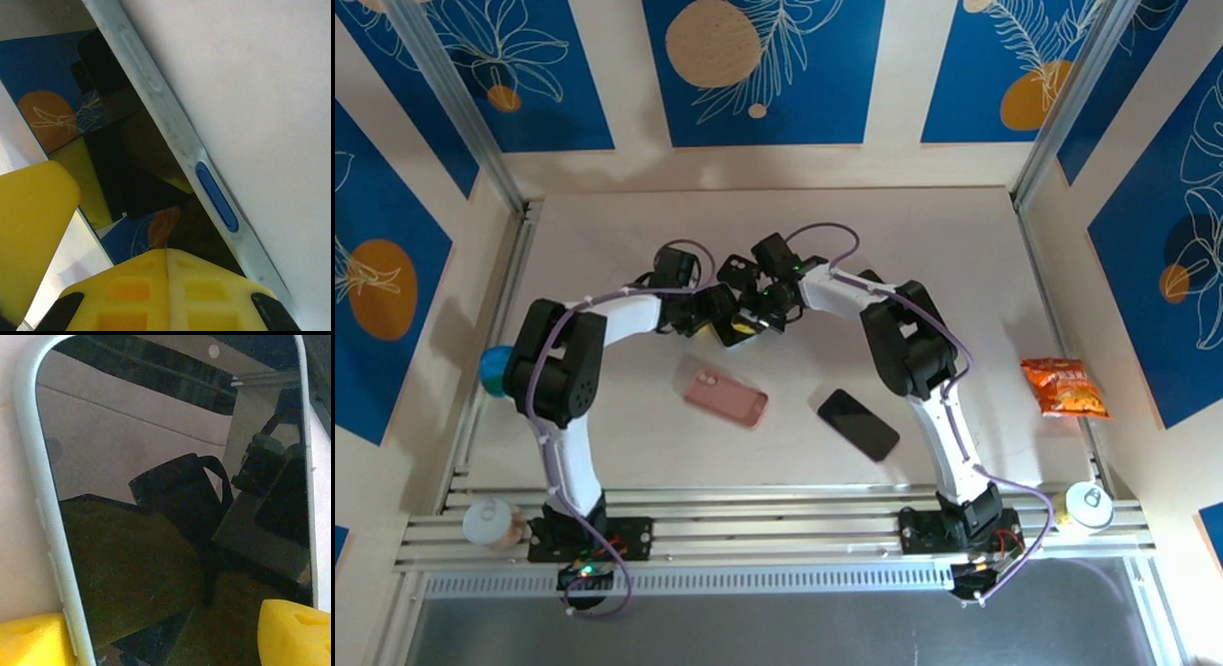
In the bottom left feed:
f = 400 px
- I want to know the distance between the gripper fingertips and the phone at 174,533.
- ~0.02 m
